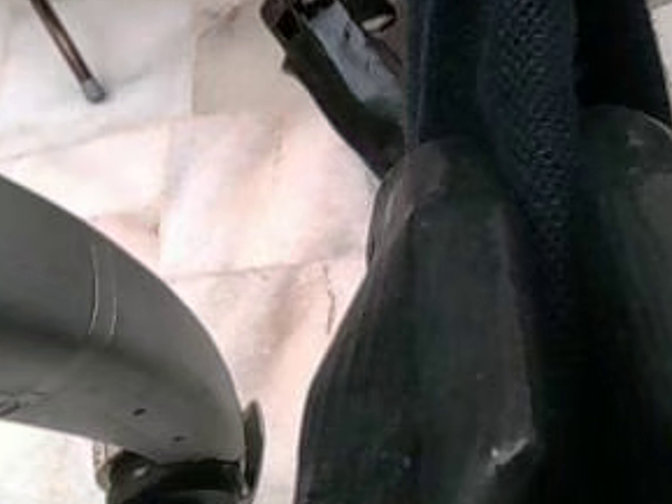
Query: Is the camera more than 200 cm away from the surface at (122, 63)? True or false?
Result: False.
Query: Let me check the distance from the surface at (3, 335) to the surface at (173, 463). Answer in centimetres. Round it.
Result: About 16 cm.
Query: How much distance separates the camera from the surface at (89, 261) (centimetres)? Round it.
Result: About 43 cm.
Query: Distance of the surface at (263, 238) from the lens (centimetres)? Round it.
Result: About 108 cm.
